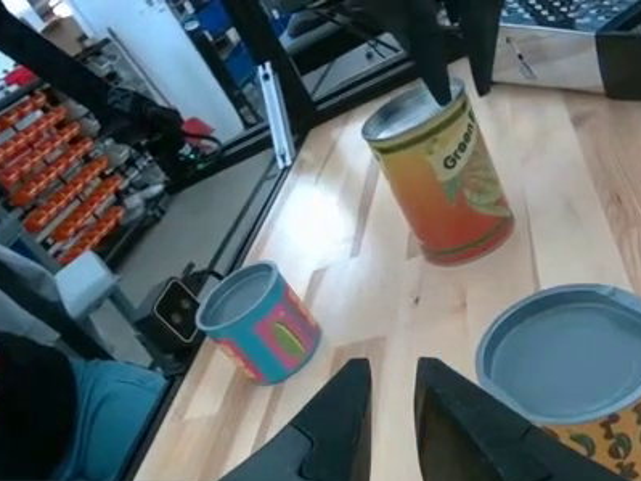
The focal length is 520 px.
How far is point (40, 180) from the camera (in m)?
3.467
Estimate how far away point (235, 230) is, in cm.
60.3
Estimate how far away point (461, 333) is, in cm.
30.2
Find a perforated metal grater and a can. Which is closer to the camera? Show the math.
Perforated metal grater: pixel (625, 49), depth ~ 37.7 cm
Can: pixel (423, 135), depth ~ 30.0 cm
Compare the depths: 30.0 < 37.7
Answer: can
